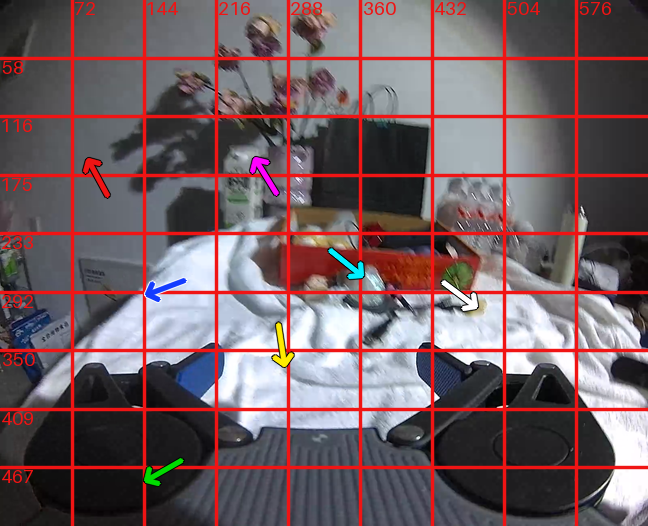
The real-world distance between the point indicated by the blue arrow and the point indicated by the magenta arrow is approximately 0.426 meters.
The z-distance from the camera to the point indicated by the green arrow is 0.039 meters.
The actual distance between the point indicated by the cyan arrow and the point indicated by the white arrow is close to 0.183 meters.
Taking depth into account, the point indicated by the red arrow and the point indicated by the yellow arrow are 1.132 meters apart.
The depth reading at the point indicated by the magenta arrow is 0.665 meters.
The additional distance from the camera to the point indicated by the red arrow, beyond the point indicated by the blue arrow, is 0.469 meters.
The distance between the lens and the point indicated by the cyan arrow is 0.397 meters.
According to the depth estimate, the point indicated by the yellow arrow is 0.281 meters from the camera.
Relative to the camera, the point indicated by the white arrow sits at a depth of 0.407 meters.
